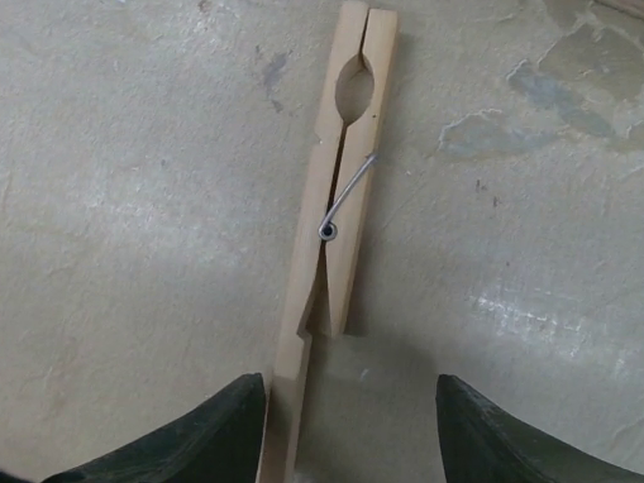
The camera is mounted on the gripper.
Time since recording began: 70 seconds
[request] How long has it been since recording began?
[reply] It has been 70 seconds since recording began.
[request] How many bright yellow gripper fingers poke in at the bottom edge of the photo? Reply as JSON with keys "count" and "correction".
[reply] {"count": 2, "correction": "The gripper fingers are black, not bright yellow."}
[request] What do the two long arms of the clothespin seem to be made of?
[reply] They seem to be made of wood.
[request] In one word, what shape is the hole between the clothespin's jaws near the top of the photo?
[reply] Oval
[request] How far back from the lens is pixel [229, 421]?
[reply] 10 centimeters
[request] Where along the depth axis is pixel [329, 18], counting from the camera?
[reply] 16 centimeters
[request] what depth is the wooden spring clamp at [338, 233] at
[reply] 15 centimeters
